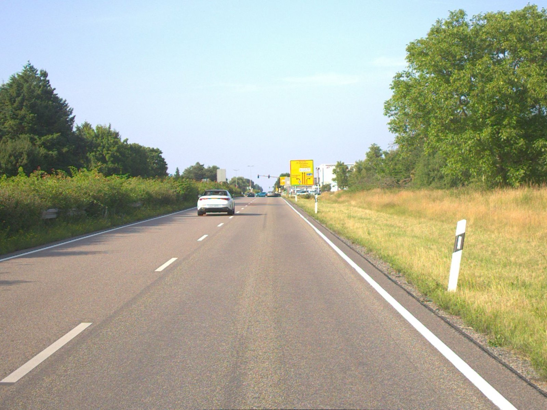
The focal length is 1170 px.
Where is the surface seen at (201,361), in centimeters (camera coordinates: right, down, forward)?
(-62, 135, 1012)

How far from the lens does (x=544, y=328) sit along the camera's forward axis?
12376 mm

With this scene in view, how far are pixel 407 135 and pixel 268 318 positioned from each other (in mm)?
51525

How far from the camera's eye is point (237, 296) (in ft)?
53.0

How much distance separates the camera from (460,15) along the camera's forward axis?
60359 millimetres

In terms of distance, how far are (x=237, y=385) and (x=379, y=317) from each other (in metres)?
4.92

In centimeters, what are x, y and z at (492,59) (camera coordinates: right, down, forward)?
(1057, -700, 5648)

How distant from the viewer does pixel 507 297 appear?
15280 mm

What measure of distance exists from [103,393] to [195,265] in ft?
44.6

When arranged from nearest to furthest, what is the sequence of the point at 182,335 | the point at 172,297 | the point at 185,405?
the point at 185,405 → the point at 182,335 → the point at 172,297

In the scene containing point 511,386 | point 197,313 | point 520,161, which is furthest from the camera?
point 520,161

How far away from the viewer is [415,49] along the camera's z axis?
59972 millimetres

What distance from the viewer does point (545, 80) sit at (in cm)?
5656

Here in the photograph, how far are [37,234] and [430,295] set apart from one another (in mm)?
15658

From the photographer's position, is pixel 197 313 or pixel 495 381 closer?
pixel 495 381

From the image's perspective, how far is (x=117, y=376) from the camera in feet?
30.4

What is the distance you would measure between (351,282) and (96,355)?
850 centimetres

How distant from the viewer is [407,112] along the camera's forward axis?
6224 cm

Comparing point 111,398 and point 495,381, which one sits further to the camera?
point 495,381

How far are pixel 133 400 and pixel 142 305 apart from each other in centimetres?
644

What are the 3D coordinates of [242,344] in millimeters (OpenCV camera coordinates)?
(-299, 1331, 11281)

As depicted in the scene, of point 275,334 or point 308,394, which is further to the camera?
point 275,334

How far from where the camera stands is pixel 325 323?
513 inches
